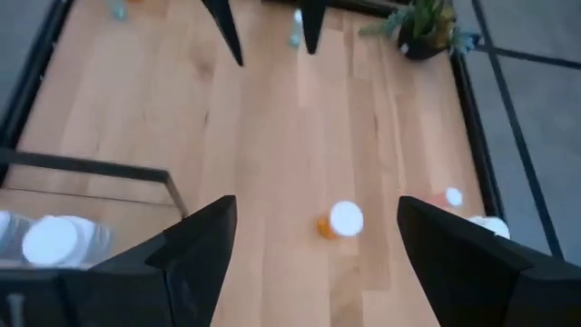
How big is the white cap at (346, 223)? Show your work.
Actual size ≈ 4.5 cm
Opposite edges: (346, 201), (346, 236)
Size in pixels = 236 - 201 = 35 px
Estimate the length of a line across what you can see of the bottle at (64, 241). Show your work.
Actual size ≈ 8.1 cm
Opposite edges: (24, 240), (110, 243)
Size in pixels = √((110 - 24)² + (243 - 240)²) = 86 px
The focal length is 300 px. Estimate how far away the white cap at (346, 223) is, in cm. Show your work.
Distance = focal length · actual size / size in pixels = 300 · 4.5 / 35 = 38.6 cm
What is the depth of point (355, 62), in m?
0.567
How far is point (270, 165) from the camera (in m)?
0.451
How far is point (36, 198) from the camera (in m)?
0.326
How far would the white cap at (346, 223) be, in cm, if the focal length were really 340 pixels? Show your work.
Distance = focal length · actual size / size in pixels = 340 · 4.5 / 35 = 43.7 cm
